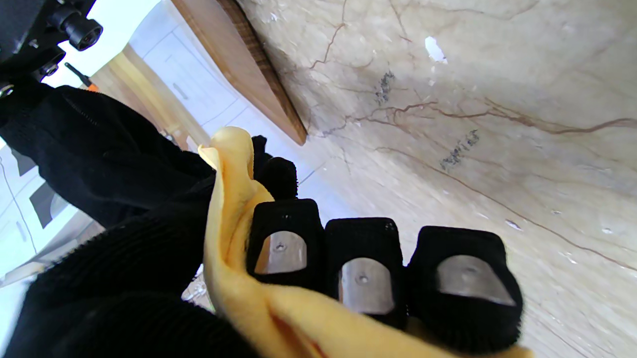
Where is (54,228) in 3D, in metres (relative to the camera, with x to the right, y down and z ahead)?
(-0.711, 0.132, 0.701)

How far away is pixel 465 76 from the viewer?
0.360 ft

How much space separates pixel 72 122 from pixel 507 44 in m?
0.198

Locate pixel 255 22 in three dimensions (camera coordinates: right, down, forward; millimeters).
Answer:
(-59, -145, 256)

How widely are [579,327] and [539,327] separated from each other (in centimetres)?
5.3

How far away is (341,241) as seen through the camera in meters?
0.071

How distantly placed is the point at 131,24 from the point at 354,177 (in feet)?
3.096

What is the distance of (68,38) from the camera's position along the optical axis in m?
0.133

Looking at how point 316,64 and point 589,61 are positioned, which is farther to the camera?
point 316,64

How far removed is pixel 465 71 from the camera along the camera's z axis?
4.25 inches

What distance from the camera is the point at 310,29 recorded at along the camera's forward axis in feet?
0.600

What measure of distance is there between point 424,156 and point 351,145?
108mm

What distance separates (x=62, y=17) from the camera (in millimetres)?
128

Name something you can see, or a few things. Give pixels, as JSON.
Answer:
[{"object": "cloth", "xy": [233, 214]}]

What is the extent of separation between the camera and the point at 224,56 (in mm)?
484

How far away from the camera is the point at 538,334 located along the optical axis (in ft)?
0.710

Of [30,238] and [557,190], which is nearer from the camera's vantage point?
[557,190]

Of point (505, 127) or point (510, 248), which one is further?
point (510, 248)
